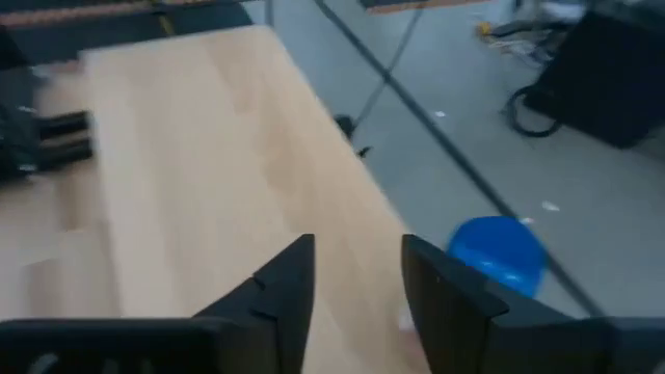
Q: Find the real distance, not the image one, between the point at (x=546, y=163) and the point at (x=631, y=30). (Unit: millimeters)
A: 652
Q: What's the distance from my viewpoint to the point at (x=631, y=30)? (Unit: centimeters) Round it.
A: 147
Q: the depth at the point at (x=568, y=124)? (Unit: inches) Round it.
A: 73
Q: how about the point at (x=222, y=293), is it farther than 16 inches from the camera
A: No
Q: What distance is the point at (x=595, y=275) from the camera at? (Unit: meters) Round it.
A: 1.34
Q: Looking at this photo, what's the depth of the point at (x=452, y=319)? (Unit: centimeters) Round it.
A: 7
